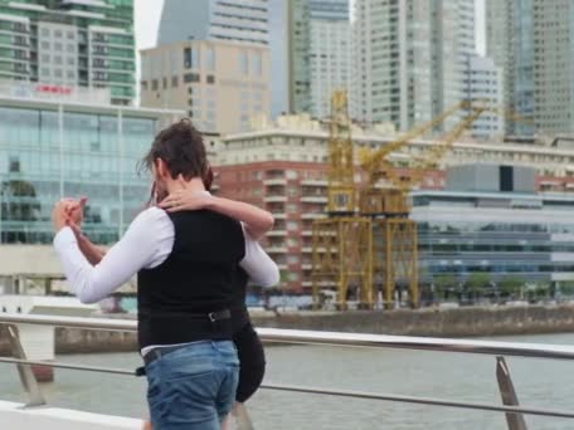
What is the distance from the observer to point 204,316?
3539 millimetres

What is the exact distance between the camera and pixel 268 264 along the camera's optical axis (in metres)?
3.78

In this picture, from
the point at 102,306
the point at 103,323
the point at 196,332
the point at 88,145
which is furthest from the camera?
the point at 88,145

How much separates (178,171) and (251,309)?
7430cm

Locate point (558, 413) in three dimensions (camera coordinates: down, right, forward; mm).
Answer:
(493, 675, 3948)

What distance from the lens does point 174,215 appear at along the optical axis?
355cm

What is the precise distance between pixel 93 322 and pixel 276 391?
647 mm

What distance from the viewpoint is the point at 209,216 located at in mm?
3581

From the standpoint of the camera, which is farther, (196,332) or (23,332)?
(23,332)

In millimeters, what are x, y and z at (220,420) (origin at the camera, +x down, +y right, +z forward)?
(476, -153, 3661)

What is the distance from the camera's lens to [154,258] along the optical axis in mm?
3529

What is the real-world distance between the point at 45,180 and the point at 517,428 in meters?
73.9

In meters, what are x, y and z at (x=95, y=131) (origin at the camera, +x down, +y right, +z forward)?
(-4.20, -9.62, 79.35)

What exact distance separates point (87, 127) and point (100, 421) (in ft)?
246

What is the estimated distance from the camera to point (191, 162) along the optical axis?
3.61 meters

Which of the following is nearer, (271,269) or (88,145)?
(271,269)

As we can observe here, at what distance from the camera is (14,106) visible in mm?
76877

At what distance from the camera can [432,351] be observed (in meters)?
4.05

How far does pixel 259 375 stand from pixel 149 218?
0.49 m

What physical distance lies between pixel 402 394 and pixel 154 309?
1021mm

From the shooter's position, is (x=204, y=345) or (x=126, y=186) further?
(x=126, y=186)

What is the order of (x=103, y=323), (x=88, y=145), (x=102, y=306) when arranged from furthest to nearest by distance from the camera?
(x=88, y=145), (x=102, y=306), (x=103, y=323)

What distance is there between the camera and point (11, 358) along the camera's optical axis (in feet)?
17.1
